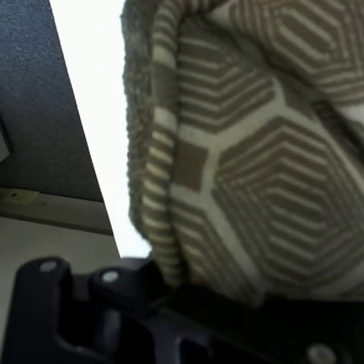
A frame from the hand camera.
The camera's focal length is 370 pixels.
Operator: Relative to the patterned pillow at (296, 197), how far back does point (100, 254) sit?
a. 1523 millimeters
b. 1048 millimeters
Robot: b
Operator: Between point (100, 254) and the patterned pillow at (296, 197), how far is it?
a. 2050 millimeters
b. 1102 millimeters
c. 3814 millimeters
d. 592 millimeters
Robot: b
Operator: how far point (174, 264) from point (343, 189)
a. 48 millimeters
b. 76 millimeters
c. 120 millimeters
Robot: a
Operator: Depth estimate for point (343, 189), please.
a. 88 millimeters
b. 168 millimeters
Robot: a
Operator: Measure point (359, 293) to point (236, 79), straight line.
a. 113 millimeters
b. 62 millimeters
c. 204 millimeters
d. 370 millimeters
Robot: b
Operator: What is the distance between point (248, 108) and point (248, 180), measured point to point?
Robot: 18 millimeters
Operator: What's the z-distance of point (174, 264) from the camera?
a. 67 millimeters
b. 99 millimeters
c. 145 millimeters
Robot: b
Operator: What depth would a depth sensor at the camera report for point (248, 180)?
a. 159 millimeters
b. 51 millimeters
c. 90 millimeters
d. 29 millimeters
Robot: c
